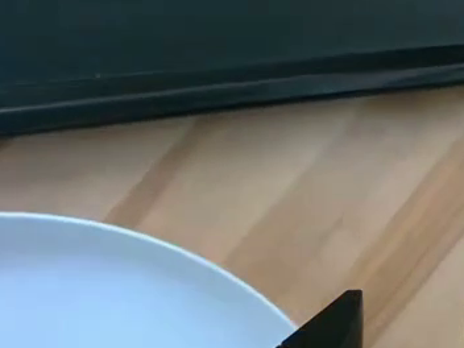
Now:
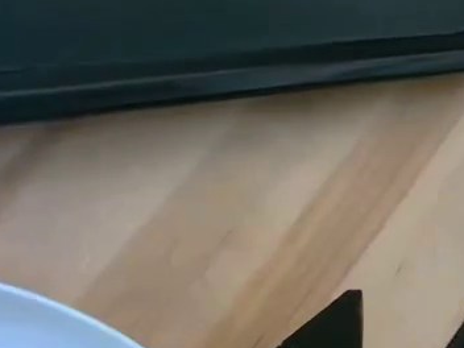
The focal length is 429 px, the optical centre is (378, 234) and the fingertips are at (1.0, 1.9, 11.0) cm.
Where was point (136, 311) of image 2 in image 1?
[266, 277]
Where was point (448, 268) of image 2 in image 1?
out of view
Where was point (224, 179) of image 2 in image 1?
[342, 168]
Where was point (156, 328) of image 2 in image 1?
[282, 293]
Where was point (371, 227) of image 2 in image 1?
out of view
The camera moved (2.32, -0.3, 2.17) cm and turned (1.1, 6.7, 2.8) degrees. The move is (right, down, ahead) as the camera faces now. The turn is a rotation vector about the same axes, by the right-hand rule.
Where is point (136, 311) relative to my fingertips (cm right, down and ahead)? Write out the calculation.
Same point in image 1: (266, 277)
Lens distortion: small
With the camera's turn undone = (266, 277) rotated by (-1.1, -6.7, -2.8) degrees = (213, 294)
Disparity in x = 213 − 136 = 77 px
Pixels from centre = 213 − 378 = -165 px
Depth = (focal length × move right − pixels from centre × move ahead) / disparity = (429 × 2.32 − (-165) × 2.17) / 77 = (995.28 − (-358.05)) / 77 = 1353.33 / 77 = 17.6 cm
Right of the camera = (x − centre x) × depth / focal length = (136 − 378) × 17.6 / 429 = -9.9 cm
Down from the camera = (y − centre y) × depth / focal length = (311 − 234) × 17.6 / 429 = 3.2 cm
From the fingertips = (right, down, depth) − fingertips = (-9.9, 3.2, 17.6) − (1.0, 1.9, 11.0) = (-10.9, 1.3, 6.6) cm
Between the fingers? no
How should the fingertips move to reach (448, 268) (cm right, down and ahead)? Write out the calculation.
Same point in image 1: out of view, so can't triangulate
Depth ≈ 21.9 cm
Right of the camera = (x − centre x) × depth / focal length = (448 − 378) × 21.9 / 429 = 3.6 cm
Down from the camera = (y − centre y) × depth / focal length = (268 − 234) × 21.9 / 429 = 1.7 cm
From the fingertips = (right, down, depth) − fingertips = (3.6, 1.7, 21.9) − (1.0, 1.9, 11.0) = (2.6, -0.2, 10.9) cm
Between the fingers? no
